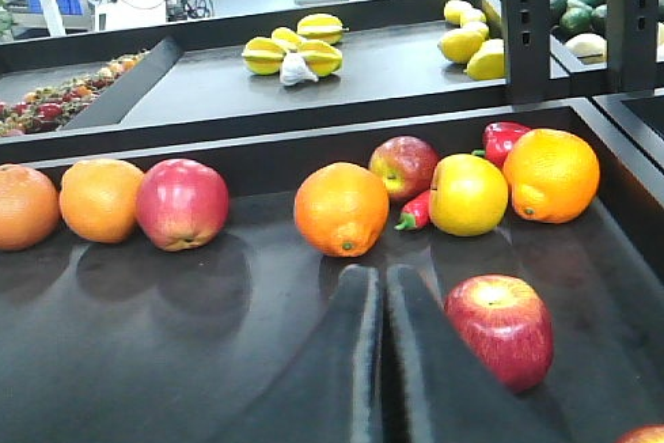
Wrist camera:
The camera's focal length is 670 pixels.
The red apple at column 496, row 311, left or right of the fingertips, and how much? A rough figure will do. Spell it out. Seventy-six millimetres to the right.
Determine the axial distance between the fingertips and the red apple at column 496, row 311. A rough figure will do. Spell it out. Two hundred seventy-seven millimetres.
